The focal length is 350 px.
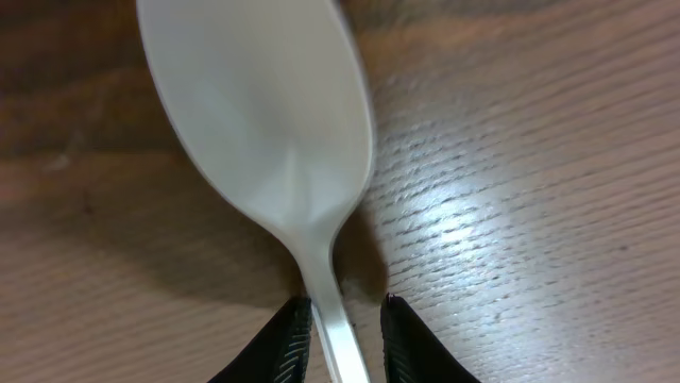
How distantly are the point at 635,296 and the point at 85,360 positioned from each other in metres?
0.17

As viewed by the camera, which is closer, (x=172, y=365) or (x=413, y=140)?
(x=413, y=140)

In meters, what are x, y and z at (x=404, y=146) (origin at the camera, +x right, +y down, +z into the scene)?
(0.014, -0.010, 0.079)

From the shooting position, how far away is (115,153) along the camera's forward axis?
7.5cm

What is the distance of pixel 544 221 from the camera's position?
0.09 meters

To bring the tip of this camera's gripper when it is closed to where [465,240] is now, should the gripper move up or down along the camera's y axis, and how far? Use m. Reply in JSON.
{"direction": "up", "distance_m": 0.021}

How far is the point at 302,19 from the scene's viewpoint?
0.205 feet

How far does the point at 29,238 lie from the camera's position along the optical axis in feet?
0.27

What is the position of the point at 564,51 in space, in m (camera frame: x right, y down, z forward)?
(0.047, -0.030, 0.072)

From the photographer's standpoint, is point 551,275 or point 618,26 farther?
point 551,275

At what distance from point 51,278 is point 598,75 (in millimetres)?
141

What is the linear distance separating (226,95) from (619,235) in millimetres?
109

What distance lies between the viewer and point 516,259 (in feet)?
0.32

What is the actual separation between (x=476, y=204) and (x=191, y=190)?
0.07m

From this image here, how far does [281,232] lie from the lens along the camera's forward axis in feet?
0.26

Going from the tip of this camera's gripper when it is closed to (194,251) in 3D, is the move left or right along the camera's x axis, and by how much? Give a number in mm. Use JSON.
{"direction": "left", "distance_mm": 37}

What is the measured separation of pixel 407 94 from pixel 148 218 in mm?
67

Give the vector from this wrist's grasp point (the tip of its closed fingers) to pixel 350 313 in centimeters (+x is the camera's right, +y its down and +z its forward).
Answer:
(0.3, 0.2, 0.6)

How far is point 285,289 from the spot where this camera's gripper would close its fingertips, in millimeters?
16

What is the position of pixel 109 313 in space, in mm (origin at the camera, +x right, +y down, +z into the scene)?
(-65, 34, 95)

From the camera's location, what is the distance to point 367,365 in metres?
0.11

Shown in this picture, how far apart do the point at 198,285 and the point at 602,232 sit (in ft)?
0.37

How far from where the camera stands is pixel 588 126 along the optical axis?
8.0 centimetres

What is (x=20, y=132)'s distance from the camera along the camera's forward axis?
71mm
